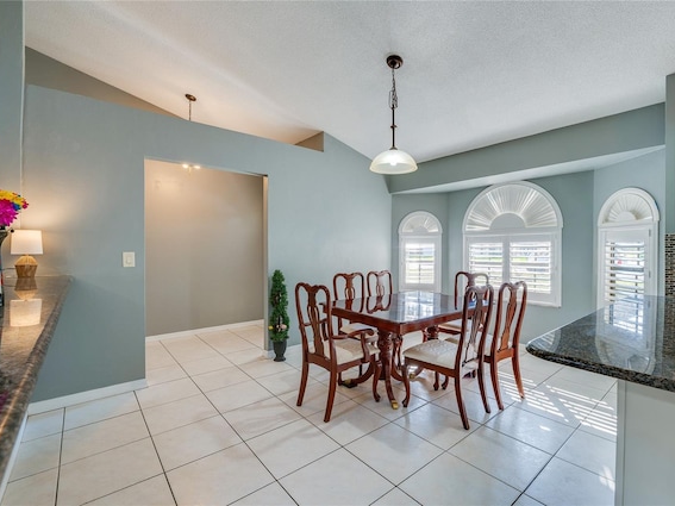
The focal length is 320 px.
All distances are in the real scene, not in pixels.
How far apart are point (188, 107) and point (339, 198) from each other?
229cm

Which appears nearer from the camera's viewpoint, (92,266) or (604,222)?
(92,266)

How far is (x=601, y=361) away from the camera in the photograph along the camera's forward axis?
978 millimetres

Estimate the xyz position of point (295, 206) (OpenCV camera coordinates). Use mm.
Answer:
(-532, -603, 4258)

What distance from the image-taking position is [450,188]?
4.88 metres

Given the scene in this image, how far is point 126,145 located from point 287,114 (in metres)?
1.79

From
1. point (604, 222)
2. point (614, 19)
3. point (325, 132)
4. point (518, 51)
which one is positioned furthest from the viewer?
point (325, 132)

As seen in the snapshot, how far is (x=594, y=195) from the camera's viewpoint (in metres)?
3.71

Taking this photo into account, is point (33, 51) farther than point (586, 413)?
Yes

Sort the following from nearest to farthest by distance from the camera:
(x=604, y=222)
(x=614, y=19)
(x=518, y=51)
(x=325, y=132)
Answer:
(x=614, y=19), (x=518, y=51), (x=604, y=222), (x=325, y=132)

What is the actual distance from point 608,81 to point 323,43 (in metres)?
2.40

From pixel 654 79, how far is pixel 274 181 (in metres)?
3.71

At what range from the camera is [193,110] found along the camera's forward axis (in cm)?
439

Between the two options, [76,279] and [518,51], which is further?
[76,279]

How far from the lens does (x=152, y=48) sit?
323 cm

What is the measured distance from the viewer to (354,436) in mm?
2291

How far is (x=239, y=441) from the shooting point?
2.28m

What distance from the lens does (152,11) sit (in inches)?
109

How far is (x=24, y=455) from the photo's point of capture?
2.19 meters

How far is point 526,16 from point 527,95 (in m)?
0.92

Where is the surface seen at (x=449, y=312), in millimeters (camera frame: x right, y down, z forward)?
(967, 512, 2739)

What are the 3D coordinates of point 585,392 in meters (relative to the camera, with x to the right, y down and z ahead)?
(2.31, 1.30, 2.90)

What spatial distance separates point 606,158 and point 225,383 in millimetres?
4487
